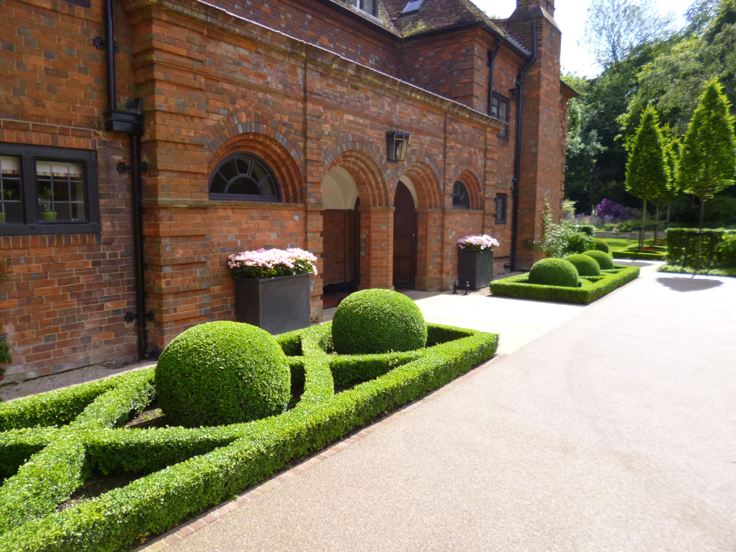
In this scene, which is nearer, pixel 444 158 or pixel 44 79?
pixel 44 79

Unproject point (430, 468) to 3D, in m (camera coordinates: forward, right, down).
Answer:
(4.24, 0.54, 1.67)

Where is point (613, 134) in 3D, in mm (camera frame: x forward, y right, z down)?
(42031, 21068, -12178)

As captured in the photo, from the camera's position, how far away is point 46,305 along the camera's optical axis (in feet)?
20.8

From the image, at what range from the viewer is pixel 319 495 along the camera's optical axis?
380 cm

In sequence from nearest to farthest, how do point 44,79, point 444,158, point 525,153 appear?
point 44,79, point 444,158, point 525,153

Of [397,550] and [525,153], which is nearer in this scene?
[397,550]

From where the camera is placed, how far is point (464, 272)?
14.9 m

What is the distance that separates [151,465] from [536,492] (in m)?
3.11

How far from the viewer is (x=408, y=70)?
55.1 ft

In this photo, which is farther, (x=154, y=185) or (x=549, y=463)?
(x=154, y=185)

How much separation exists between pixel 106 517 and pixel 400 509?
1969mm

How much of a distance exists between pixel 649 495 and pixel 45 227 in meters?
7.18

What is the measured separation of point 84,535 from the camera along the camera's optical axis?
288 centimetres

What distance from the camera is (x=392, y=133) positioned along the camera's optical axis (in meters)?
11.4

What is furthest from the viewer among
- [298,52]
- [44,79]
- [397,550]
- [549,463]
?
[298,52]

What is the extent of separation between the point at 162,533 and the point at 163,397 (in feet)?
5.06

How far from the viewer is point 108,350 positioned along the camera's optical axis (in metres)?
7.02

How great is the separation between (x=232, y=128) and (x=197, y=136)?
707mm

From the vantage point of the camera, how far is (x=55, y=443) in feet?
12.4

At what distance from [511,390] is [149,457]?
169 inches

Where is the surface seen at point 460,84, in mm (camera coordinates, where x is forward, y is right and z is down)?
(16172, 3046, -6325)

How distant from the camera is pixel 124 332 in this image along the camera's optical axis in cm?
720
